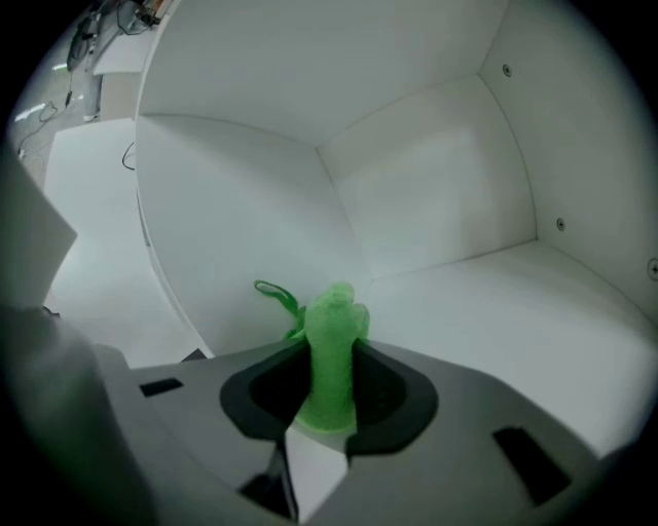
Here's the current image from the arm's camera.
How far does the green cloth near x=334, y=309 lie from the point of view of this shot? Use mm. 102
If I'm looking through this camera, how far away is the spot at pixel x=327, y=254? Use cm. 18.4
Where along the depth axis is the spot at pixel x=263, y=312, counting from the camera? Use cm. 10.5
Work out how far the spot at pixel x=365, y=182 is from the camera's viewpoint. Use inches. 8.7
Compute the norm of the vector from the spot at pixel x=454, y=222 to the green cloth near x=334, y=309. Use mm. 214
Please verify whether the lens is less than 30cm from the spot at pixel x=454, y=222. Yes.
